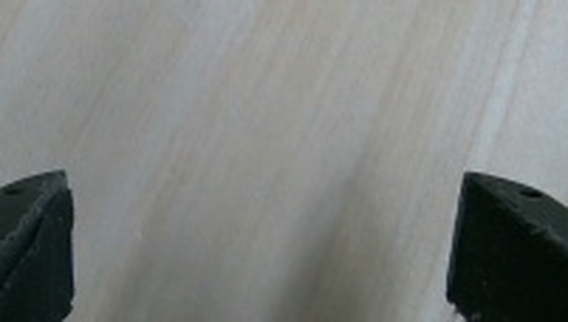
pixel (535,165) range from camera - 5.6 in
sensor-to-pixel (348,213) distance - 5.3 in
camera proximity pixel (507,52) vs pixel (83,297) - Pixel (83,297)
